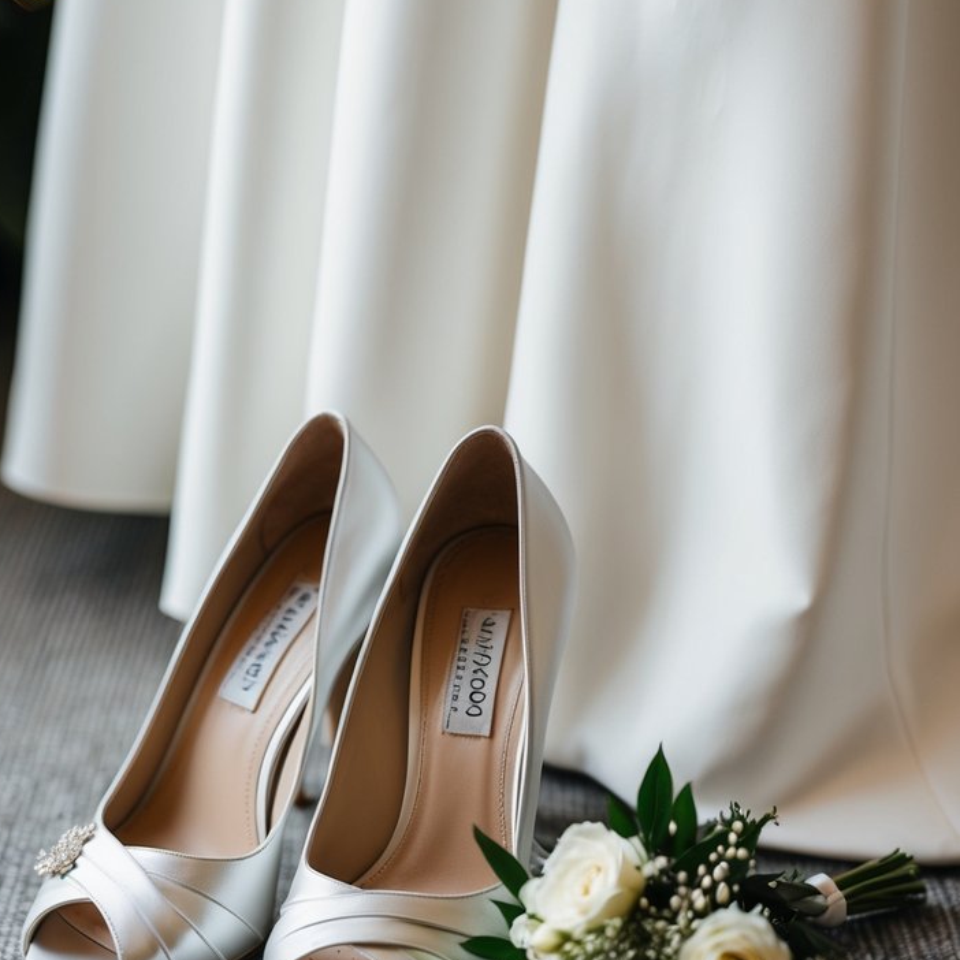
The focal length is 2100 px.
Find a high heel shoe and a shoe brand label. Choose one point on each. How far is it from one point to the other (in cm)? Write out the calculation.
High heel shoe: at (425, 777), depth ~ 70.2 cm
Shoe brand label: at (268, 646), depth ~ 73.9 cm
Difference across the image ~ 6.7 cm
Depth difference = 73.9 - 70.2 = 3.7 cm
Distance = sqrt(difference across the image**2 + depth difference**2) = sqrt(6.7**2 + 3.7**2) = 7.7 cm
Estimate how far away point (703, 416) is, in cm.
71.5
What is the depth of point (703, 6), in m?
0.684
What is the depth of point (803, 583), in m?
0.695
